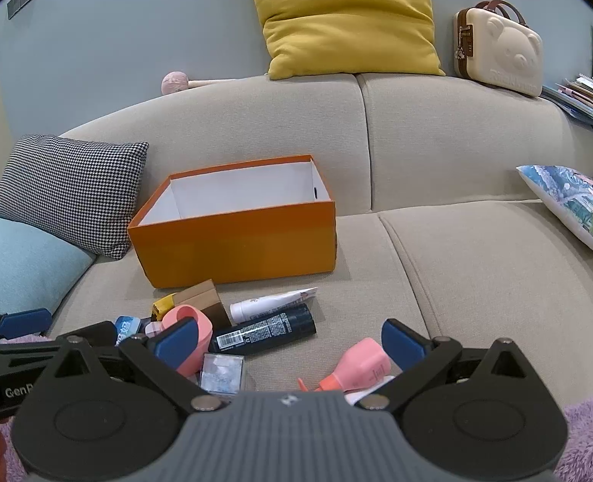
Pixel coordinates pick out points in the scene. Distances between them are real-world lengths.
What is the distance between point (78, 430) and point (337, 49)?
59.6 centimetres

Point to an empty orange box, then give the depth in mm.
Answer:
[239,243], 343 mm

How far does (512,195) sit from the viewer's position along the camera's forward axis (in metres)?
0.522

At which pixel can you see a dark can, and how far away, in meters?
(265, 333), 0.297 meters

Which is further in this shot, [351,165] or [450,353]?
[351,165]

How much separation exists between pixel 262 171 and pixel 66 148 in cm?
41.0

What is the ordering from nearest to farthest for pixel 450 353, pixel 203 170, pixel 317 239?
pixel 450 353, pixel 317 239, pixel 203 170

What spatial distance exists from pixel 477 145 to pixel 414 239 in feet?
0.923

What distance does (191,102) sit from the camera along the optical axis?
488 mm

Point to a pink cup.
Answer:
[204, 339]

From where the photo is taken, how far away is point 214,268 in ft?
1.190

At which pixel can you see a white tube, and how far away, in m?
[273,300], 0.311 m

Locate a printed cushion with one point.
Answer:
[567, 201]

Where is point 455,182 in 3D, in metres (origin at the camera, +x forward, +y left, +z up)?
(0.523, -0.324, 0.122)

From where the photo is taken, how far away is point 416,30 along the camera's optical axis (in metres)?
0.447

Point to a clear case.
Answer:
[221,373]

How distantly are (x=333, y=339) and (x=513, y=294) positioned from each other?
265 mm

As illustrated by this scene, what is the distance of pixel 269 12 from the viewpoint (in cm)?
45.7

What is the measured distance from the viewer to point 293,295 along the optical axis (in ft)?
1.022

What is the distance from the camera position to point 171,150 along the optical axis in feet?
1.640

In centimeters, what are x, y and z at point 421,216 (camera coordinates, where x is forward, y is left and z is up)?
(49.0, -22.4, 4.6)

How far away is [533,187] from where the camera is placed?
1.457 feet

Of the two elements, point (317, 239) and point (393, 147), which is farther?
point (393, 147)
